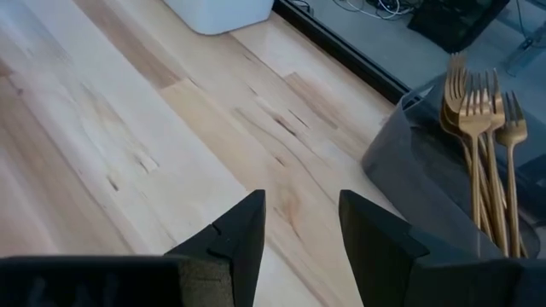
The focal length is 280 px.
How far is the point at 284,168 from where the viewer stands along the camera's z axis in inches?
10.36

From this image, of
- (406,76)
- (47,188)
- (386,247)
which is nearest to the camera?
(386,247)

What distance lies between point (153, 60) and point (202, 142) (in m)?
0.123

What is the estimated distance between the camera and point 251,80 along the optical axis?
32.1 cm

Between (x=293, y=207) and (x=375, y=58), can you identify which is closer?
(x=293, y=207)

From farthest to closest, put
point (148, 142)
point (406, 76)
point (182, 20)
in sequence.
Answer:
point (406, 76), point (182, 20), point (148, 142)

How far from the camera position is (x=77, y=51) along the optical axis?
0.946ft

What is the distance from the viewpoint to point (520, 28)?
7.820ft

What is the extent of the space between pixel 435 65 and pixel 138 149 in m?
2.332

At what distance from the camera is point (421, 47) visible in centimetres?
215.9

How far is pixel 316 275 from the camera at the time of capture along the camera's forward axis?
0.702ft

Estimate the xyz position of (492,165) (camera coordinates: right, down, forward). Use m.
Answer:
(0.196, 0.009, 0.249)

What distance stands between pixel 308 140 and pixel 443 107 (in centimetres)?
14.0

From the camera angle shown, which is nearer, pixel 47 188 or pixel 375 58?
pixel 47 188

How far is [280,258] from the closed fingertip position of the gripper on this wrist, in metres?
0.123

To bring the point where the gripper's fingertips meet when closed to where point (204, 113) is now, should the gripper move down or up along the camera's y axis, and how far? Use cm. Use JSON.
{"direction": "up", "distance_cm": 6.0}

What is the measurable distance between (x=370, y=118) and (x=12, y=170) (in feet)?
1.111

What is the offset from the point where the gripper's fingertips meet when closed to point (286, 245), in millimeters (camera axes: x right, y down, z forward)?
(-3, 54, 113)

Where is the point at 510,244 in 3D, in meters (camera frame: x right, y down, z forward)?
(0.195, 0.075, 0.229)

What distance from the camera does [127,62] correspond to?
0.969 feet

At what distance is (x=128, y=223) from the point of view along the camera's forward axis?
205 mm

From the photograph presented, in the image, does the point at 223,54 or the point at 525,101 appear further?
the point at 525,101

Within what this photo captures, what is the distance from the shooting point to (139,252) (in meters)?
0.196

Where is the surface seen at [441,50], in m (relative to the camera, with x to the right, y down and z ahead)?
(1.321, -0.833, 2.199)

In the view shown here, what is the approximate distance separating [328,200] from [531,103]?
8.493 ft

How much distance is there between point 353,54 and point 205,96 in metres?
0.205

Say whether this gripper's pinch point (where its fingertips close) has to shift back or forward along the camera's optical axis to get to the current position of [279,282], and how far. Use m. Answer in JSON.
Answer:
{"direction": "forward", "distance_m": 0.096}
